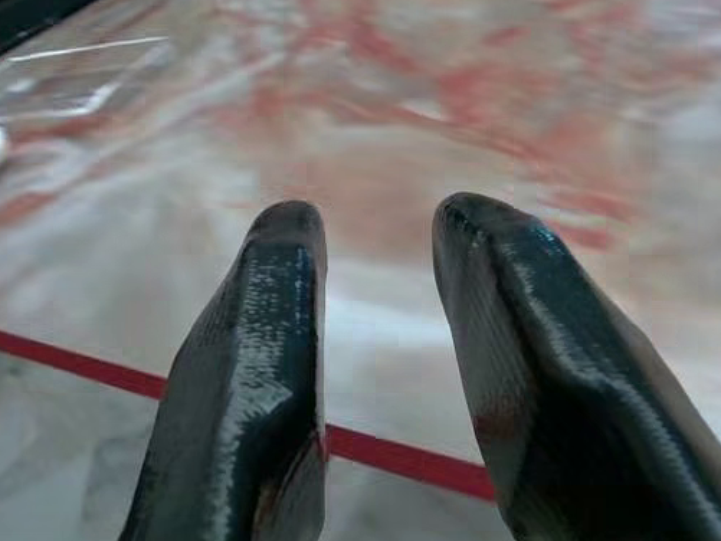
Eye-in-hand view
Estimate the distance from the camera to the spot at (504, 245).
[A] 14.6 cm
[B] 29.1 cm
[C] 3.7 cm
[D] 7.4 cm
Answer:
[D] 7.4 cm
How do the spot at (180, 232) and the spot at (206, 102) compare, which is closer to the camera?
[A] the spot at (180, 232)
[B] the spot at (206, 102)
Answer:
[A] the spot at (180, 232)
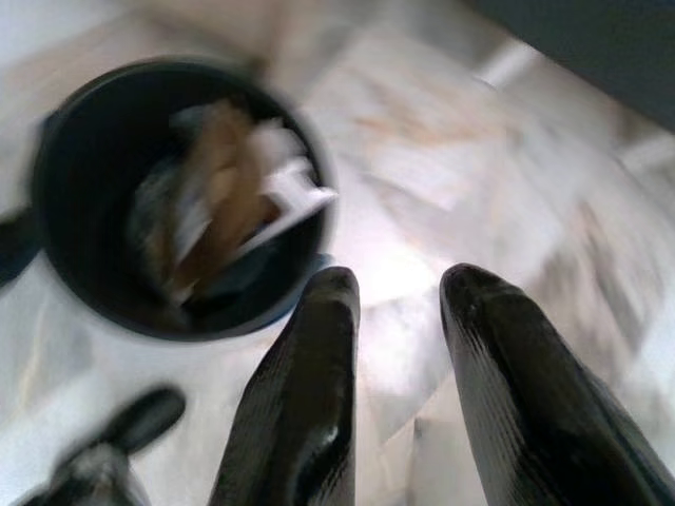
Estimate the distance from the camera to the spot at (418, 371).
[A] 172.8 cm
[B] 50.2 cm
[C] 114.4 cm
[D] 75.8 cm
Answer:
[D] 75.8 cm
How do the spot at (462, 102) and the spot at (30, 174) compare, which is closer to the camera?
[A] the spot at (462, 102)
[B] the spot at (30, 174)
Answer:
[B] the spot at (30, 174)
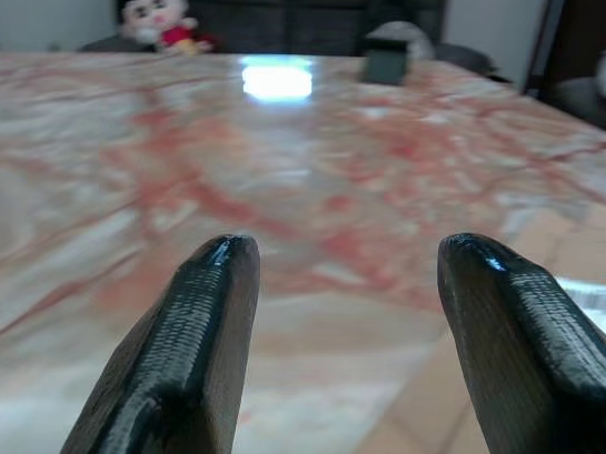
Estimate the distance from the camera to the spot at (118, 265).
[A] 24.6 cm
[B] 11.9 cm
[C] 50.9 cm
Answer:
[A] 24.6 cm
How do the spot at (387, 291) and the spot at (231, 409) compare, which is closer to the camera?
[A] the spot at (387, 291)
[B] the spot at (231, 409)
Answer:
[B] the spot at (231, 409)
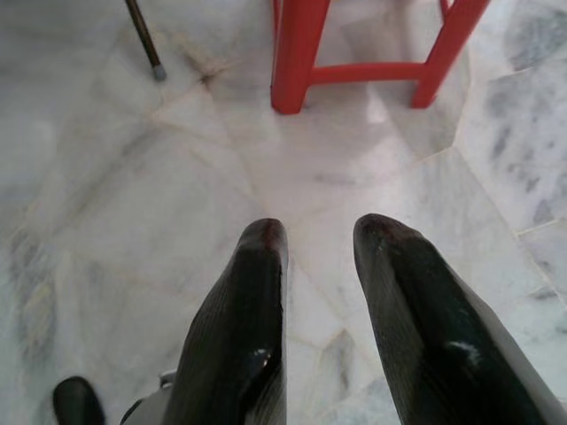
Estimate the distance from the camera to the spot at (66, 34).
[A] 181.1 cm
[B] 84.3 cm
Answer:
[B] 84.3 cm
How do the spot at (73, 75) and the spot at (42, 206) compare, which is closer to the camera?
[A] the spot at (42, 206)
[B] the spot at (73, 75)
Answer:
[A] the spot at (42, 206)
